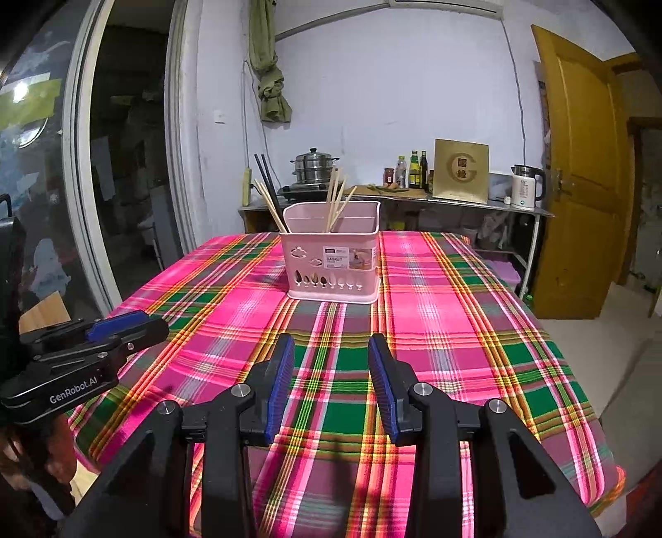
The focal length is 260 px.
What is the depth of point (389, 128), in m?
1.447
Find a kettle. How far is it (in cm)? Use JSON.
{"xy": [522, 197], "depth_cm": 98.7}
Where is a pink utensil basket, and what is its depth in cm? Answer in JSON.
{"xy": [334, 266], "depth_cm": 37.3}
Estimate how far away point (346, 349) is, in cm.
29.2
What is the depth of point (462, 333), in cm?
29.5
